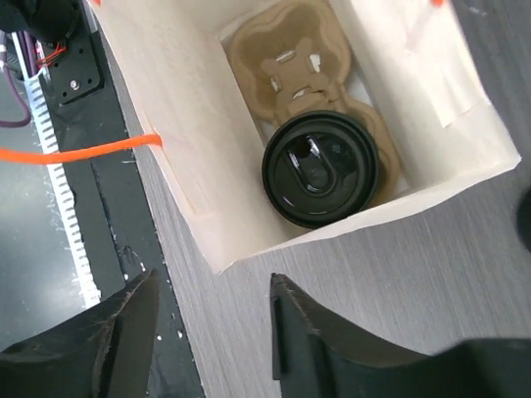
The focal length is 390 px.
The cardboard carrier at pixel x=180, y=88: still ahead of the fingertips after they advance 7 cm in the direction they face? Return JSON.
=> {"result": true}
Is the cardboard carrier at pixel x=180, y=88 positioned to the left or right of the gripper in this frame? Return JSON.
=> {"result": "left"}
